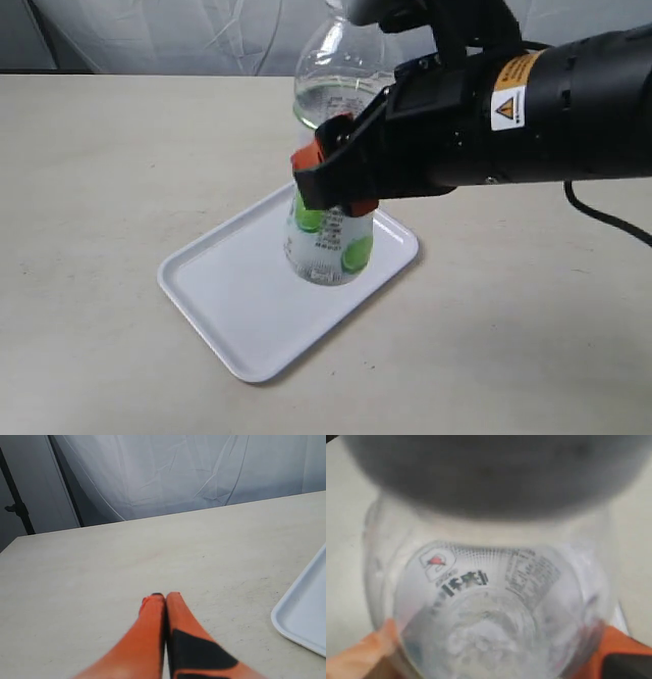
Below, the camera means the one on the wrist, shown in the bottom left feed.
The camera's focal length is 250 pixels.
### Estimate the camera's range to the spot at (x=224, y=497). A rough figure will do. Reply in plain English.
In this image, the depth of the spot at (x=224, y=497) is roughly 78 centimeters.

### Guess how far the tray at (x=305, y=624) is from the lens. A rough figure will do. Reply in plain English.
From the look of it, the tray at (x=305, y=624) is 34 centimeters from the camera.

### Give the depth of the spot at (x=271, y=644) relative to the camera. A rough figure will do. Reply in plain English.
From the viewpoint of this photo, the spot at (x=271, y=644) is 32 centimeters away.

### what is distance of the spot at (x=100, y=477) to the camera
A rough figure will do. Reply in plain English.
From where the picture was taken, the spot at (x=100, y=477) is about 75 centimeters away.

### Need depth of the spot at (x=324, y=531) from the camera. A rough figure will do. Reply in plain English.
From where the picture was taken, the spot at (x=324, y=531) is about 53 centimeters away.

### Let me check the distance from the tray at (x=305, y=624) to the spot at (x=224, y=497). A rough figure will do. Reply in plain English.
A straight line from the tray at (x=305, y=624) to the spot at (x=224, y=497) would be 51 centimeters long.

### Guess how far the spot at (x=80, y=498) is from the lens. A rough figure will do. Reply in plain English.
Along the camera's viewing axis, the spot at (x=80, y=498) is 82 centimeters out.

### So how far away from us is the spot at (x=191, y=632) in this picture? A rough figure will do. Reply in plain English.
The camera sees the spot at (x=191, y=632) at a depth of 8 centimeters.

